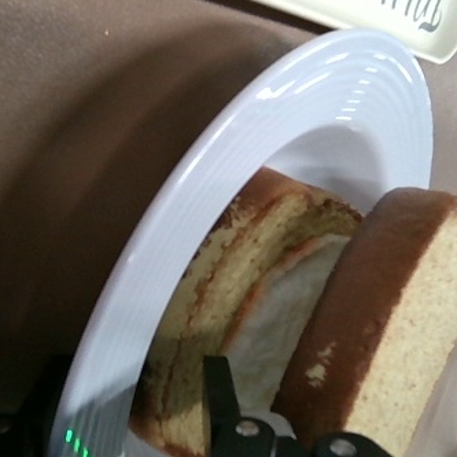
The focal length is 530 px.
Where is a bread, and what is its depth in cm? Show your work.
Position in the image: (277, 213)
Edge pixels: (147, 440), (310, 186)
Apparent size = sqrt((310 - 147)^2 + (440 - 186)^2) = 302 px
Physical size: about 9.7 cm
Depth = focal length * physical size / apparent size = 530 * 9.7 / 302 = 17.0 cm
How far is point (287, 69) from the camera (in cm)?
12.9
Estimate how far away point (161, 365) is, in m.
0.156
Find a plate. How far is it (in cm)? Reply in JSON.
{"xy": [335, 114], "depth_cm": 16.8}
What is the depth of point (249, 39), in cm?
17.2
